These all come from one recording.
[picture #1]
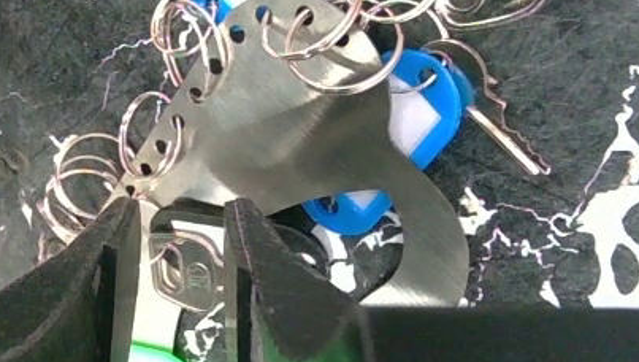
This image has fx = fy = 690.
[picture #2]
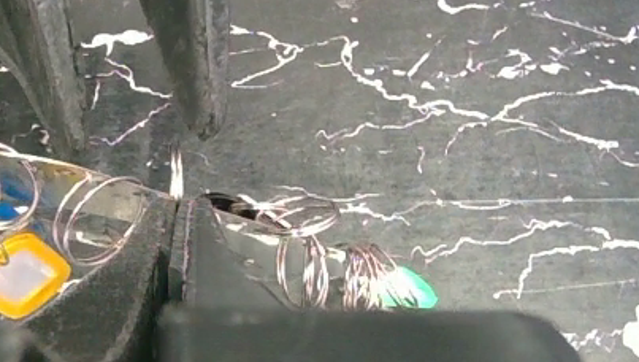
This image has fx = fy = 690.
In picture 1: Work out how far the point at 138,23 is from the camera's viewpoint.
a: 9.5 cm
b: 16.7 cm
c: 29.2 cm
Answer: b
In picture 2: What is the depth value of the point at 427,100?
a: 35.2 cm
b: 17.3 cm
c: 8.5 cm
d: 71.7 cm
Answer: a
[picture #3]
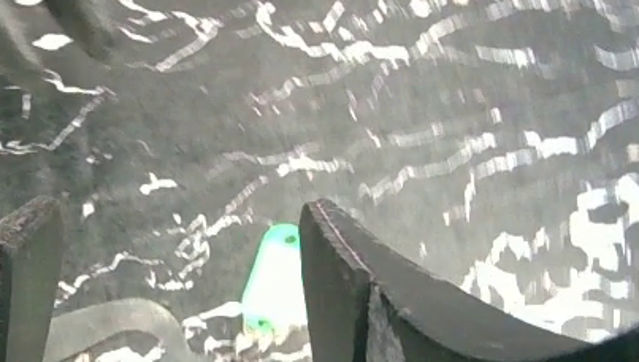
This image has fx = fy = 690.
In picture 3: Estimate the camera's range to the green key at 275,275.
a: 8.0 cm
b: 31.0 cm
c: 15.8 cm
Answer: b
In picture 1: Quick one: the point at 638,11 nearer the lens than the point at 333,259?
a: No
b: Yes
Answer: b
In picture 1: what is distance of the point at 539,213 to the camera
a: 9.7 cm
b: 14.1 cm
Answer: b
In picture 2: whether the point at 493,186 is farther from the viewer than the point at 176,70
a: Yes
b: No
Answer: a
